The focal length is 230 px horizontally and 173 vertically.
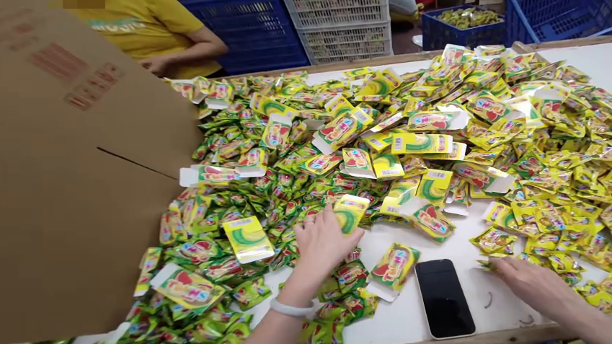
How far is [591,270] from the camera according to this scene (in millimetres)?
219

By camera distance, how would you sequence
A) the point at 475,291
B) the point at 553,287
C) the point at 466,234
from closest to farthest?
the point at 553,287 < the point at 475,291 < the point at 466,234

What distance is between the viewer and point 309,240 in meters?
0.359

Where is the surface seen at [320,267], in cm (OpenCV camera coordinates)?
(1.5, 17.8, 32.1)

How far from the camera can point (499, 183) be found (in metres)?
0.345

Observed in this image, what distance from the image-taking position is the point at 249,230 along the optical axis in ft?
1.632

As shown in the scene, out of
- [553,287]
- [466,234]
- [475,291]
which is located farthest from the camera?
[466,234]

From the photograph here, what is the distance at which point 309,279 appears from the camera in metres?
0.317

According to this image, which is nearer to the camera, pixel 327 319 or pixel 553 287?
pixel 553 287

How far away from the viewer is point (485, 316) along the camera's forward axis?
0.251m

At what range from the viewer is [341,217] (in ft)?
1.334

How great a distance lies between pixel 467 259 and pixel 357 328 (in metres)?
0.242

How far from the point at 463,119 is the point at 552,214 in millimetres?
296

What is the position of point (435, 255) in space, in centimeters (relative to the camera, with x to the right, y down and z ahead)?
(22.5, 20.2, 35.2)

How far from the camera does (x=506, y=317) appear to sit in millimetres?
238

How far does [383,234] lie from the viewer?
431 millimetres

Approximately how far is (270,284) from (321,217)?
20.4 centimetres

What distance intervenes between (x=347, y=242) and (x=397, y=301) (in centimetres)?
16.7

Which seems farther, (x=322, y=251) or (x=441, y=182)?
(x=441, y=182)

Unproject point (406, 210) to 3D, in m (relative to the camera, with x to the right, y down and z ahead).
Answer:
(0.173, 0.088, 0.380)

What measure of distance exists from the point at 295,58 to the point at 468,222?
5.722 feet

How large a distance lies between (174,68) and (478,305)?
1526mm
